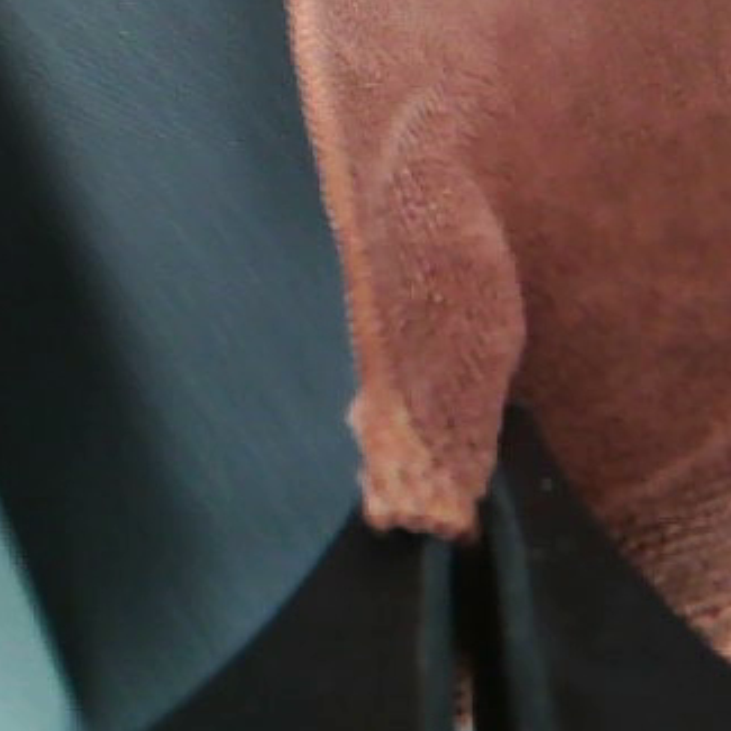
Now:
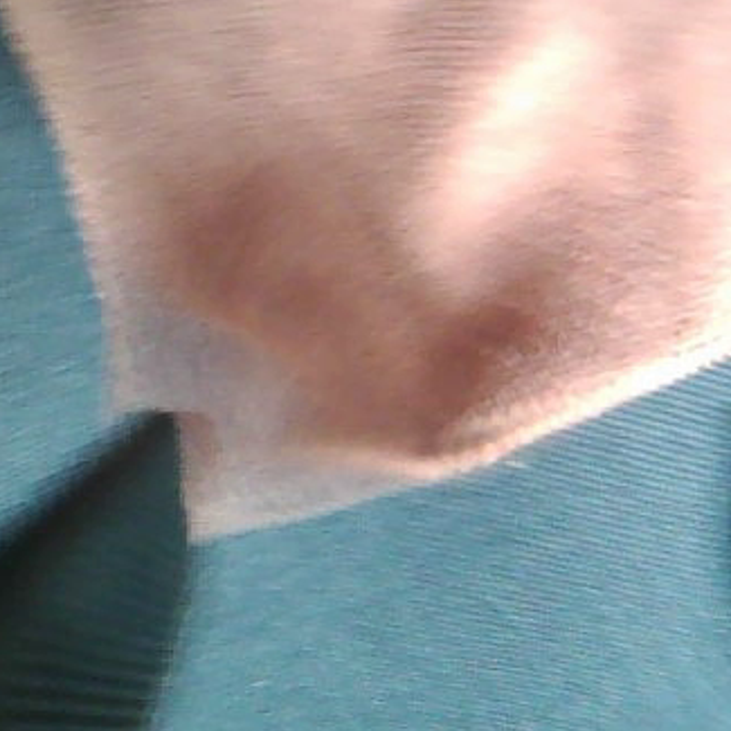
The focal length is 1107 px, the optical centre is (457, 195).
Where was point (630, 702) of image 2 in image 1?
out of view
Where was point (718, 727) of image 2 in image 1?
out of view
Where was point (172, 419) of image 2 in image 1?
on the gripper
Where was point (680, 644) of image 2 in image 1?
out of view
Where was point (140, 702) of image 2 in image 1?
on the gripper
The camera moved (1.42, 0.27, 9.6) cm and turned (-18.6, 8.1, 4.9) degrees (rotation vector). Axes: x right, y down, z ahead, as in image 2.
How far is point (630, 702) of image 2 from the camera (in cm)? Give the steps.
In image 1: out of view, so can't triangulate
Depth ≈ 23.9 cm
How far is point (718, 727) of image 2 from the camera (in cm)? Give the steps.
In image 1: out of view, so can't triangulate
Depth ≈ 24.7 cm
